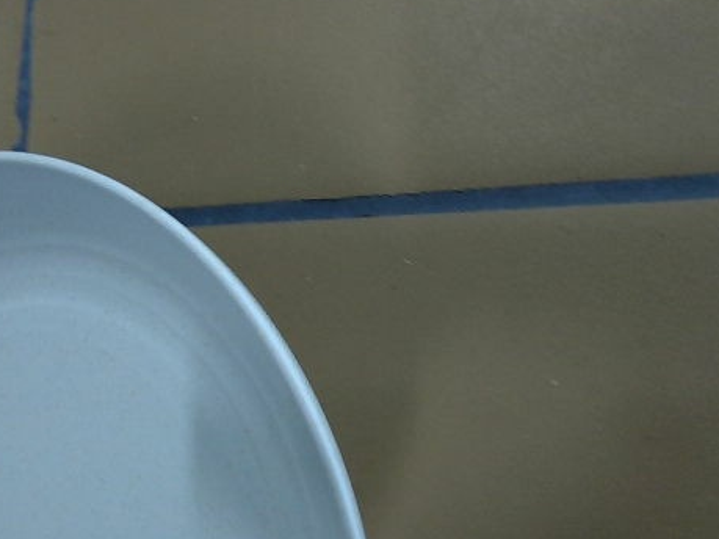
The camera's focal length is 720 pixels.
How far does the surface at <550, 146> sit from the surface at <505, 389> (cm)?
around 10.5cm
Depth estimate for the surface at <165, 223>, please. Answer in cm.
around 16.4cm
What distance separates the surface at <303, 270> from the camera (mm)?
around 335mm
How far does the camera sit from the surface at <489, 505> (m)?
around 0.300m
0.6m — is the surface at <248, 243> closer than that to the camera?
yes
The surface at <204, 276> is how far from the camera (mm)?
around 164mm
